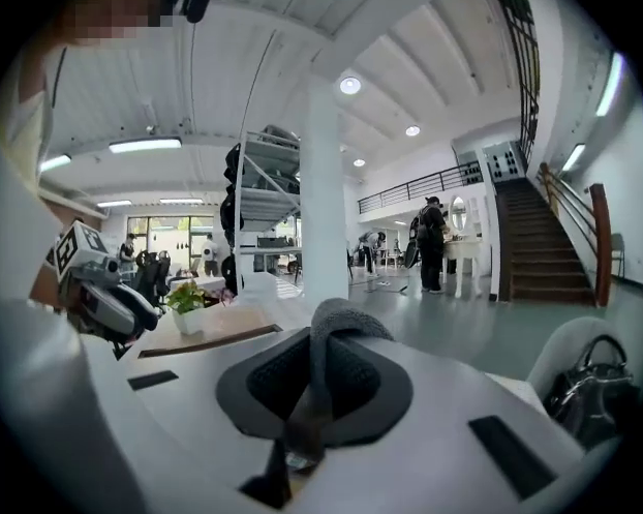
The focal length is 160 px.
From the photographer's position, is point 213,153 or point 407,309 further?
point 213,153

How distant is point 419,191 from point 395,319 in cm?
584.3

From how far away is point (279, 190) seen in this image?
1.088m

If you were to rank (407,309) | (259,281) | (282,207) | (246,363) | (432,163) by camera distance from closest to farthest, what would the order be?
(246,363), (282,207), (407,309), (259,281), (432,163)

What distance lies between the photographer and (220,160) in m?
2.544

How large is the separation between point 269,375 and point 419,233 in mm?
2438

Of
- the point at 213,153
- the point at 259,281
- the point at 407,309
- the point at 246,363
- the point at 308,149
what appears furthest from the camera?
the point at 213,153

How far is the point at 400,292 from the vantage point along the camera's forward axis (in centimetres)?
242.7

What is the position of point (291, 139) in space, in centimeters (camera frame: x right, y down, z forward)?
(-26.5, -103.1, 116.2)

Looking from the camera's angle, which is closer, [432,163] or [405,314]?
[405,314]

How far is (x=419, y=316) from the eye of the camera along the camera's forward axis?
148.6 centimetres

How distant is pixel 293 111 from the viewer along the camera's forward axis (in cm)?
150.6

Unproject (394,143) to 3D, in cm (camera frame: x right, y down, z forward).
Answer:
(314.4, -486.2, 547.4)

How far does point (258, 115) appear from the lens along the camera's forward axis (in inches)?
63.62

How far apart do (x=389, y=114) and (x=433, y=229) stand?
15.597ft

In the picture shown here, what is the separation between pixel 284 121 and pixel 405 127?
5.450m

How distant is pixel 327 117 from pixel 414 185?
6061 mm

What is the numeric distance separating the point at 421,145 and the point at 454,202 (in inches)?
186.61

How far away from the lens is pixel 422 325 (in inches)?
51.42

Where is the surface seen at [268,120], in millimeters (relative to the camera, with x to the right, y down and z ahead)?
(-761, -1956, 1745)

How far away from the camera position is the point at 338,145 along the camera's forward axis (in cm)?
102.7

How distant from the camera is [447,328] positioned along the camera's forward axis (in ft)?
3.714

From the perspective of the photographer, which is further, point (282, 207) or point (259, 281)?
point (259, 281)
